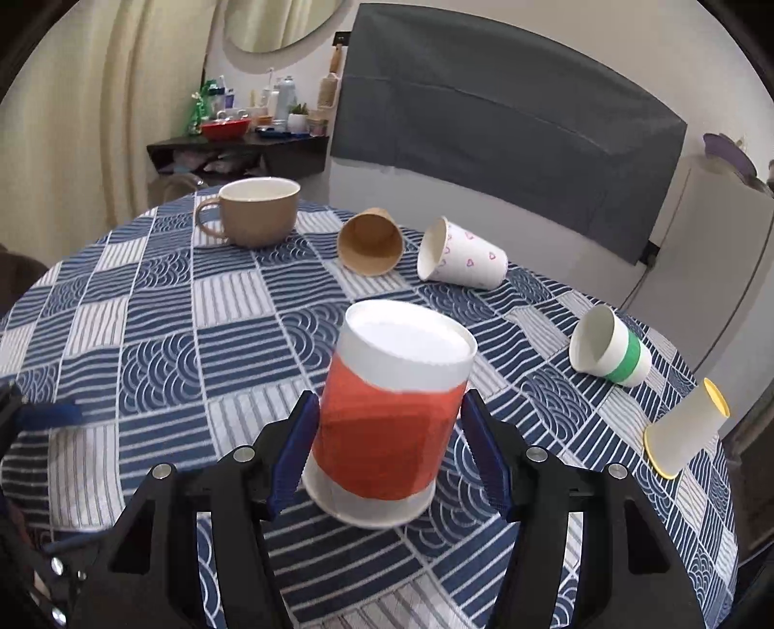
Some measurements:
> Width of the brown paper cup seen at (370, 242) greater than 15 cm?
No
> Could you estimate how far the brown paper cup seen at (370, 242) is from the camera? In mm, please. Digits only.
336
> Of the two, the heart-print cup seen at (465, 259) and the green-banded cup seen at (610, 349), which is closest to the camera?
green-banded cup
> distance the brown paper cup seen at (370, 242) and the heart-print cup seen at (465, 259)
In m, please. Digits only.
0.110
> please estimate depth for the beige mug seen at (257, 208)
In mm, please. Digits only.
277
